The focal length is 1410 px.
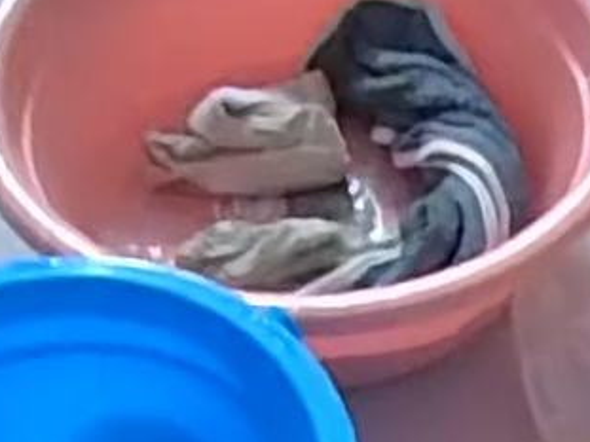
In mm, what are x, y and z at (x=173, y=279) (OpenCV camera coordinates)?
(-44, 22, 525)

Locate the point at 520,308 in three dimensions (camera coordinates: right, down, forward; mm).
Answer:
(106, 41, 656)

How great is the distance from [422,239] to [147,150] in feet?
0.56

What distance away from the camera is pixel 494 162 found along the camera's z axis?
685 mm

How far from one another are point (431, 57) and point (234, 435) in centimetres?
26.2

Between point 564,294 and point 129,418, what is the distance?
0.737 ft

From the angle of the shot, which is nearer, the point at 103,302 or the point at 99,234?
the point at 103,302

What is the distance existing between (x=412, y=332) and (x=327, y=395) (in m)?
0.16

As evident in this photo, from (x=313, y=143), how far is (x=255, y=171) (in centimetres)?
3.4

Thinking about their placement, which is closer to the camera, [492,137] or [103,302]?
[103,302]

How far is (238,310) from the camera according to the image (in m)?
0.51

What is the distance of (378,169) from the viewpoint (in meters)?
0.75

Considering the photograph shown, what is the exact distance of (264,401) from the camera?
56.2 centimetres

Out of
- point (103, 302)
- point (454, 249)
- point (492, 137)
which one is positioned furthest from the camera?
point (492, 137)

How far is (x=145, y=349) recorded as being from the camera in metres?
0.54

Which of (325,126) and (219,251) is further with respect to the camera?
(325,126)

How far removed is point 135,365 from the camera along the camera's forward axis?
1.800ft

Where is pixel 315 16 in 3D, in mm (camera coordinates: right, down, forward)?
(12, -114, 794)

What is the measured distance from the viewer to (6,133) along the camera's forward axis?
2.068ft

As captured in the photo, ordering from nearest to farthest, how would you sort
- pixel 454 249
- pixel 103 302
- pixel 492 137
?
pixel 103 302, pixel 454 249, pixel 492 137

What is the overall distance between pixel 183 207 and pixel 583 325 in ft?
0.73

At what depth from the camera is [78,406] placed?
559mm

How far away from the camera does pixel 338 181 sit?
75.2 cm
